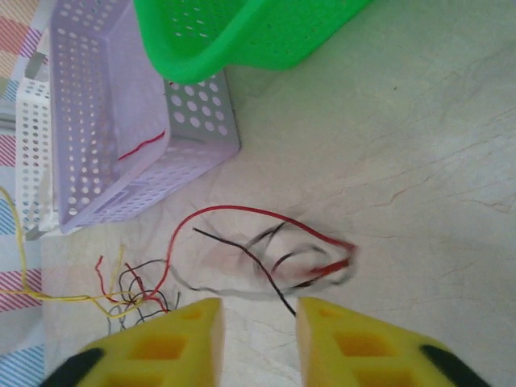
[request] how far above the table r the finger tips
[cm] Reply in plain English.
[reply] The drop is 13.2 cm.
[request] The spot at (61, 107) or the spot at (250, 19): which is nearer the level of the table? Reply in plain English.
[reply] The spot at (61, 107) is lower.
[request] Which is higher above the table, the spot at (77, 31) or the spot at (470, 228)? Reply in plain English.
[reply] The spot at (77, 31) is higher.
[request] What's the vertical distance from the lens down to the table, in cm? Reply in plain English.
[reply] It's 20.3 cm up.
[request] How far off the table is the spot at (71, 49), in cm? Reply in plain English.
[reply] Its height is 5.6 cm.
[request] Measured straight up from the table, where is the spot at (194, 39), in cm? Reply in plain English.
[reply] It's 6.8 cm up.
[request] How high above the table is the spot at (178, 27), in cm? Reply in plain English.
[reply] It's 7.8 cm up.
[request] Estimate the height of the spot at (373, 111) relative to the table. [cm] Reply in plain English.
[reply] It's 0.0 cm up.
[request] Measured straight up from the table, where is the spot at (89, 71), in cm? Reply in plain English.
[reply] It's 3.3 cm up.
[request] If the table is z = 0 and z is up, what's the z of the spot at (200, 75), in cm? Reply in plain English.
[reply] It's 9.3 cm up.
